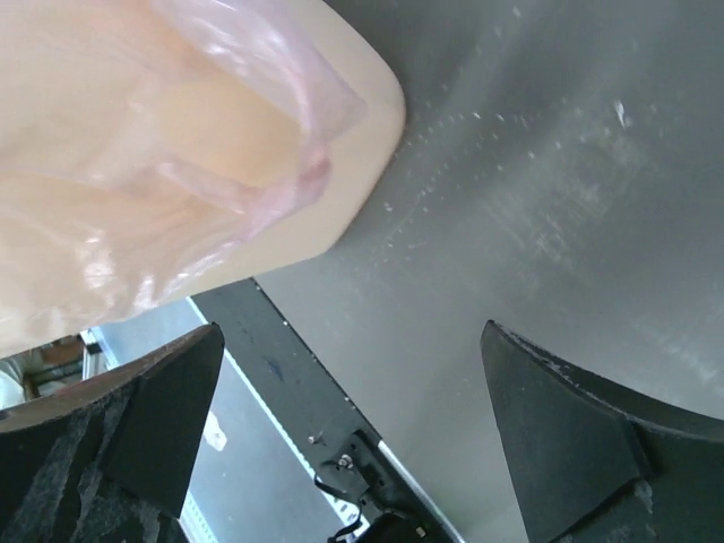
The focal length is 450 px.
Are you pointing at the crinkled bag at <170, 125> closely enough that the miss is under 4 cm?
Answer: No.
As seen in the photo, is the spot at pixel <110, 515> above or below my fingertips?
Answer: Below.
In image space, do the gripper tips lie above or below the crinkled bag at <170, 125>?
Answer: Below.
